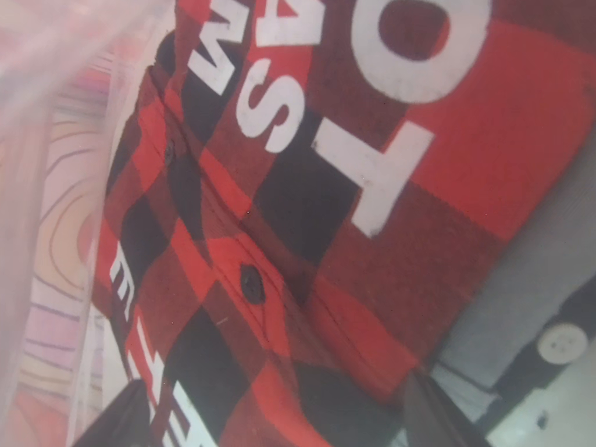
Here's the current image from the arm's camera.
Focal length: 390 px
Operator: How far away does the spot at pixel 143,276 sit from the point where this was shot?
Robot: 207 mm
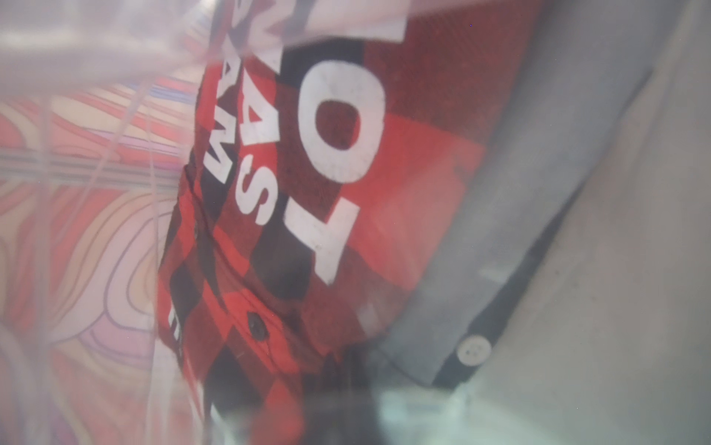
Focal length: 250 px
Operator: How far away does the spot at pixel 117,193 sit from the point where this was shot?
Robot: 481 mm
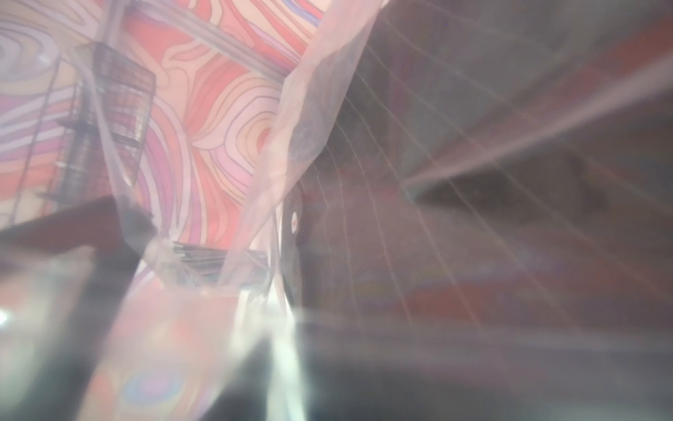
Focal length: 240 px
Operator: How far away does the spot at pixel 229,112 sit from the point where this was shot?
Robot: 654 mm
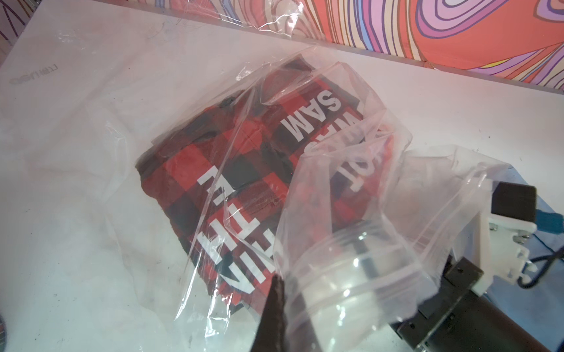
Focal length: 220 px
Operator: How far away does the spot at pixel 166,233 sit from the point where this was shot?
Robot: 289 mm
